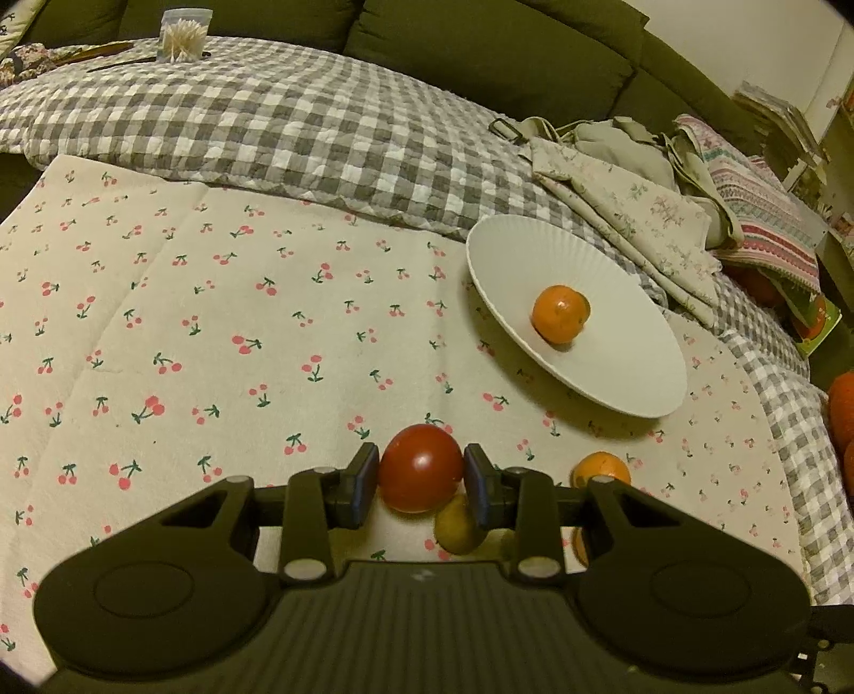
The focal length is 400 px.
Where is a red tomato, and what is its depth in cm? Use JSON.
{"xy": [422, 461], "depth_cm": 14.5}
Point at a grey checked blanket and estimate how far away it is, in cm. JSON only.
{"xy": [265, 116], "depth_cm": 27.9}
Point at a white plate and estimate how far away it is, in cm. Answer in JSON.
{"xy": [627, 362], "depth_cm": 30.3}
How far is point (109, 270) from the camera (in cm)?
19.6
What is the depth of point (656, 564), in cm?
5.4
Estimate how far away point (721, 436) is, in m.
0.302
